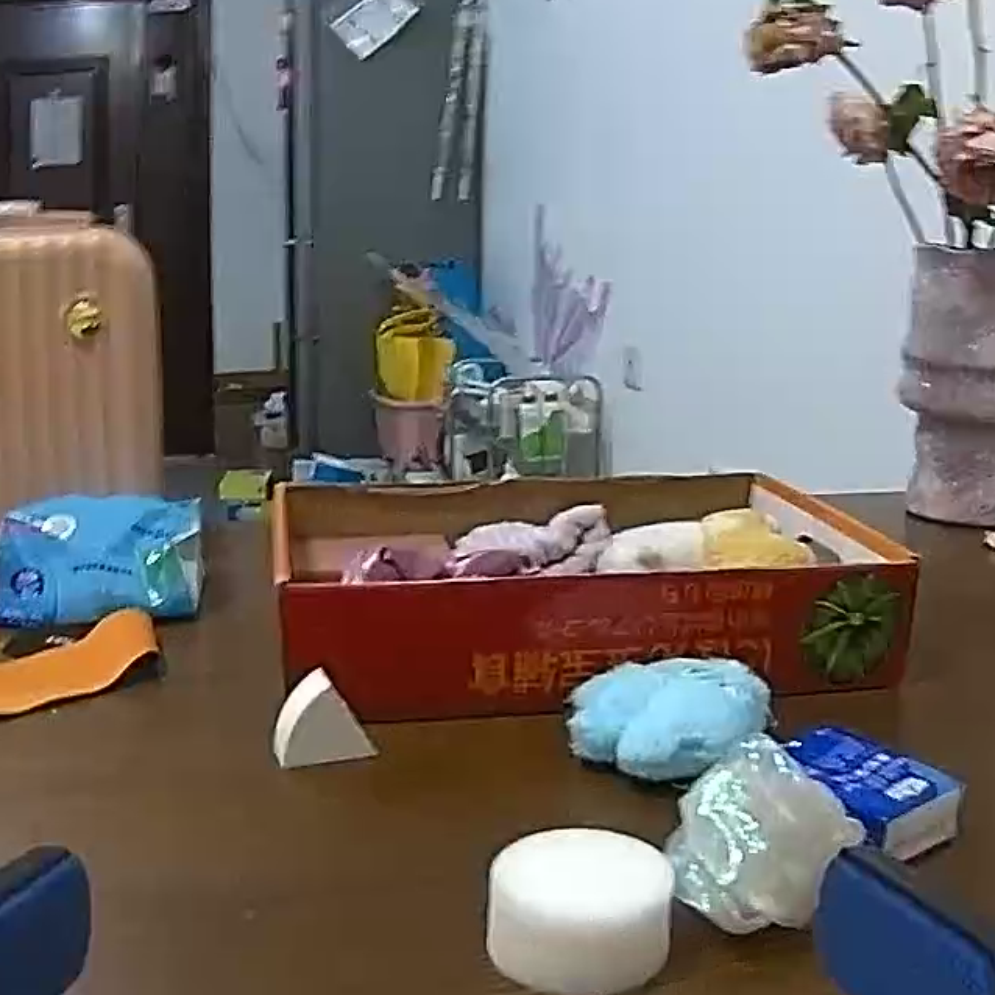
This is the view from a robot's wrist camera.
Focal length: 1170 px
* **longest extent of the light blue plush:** 8.6 centimetres.
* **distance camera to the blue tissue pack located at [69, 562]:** 67.6 centimetres.
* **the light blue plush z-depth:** 48.3 centimetres.
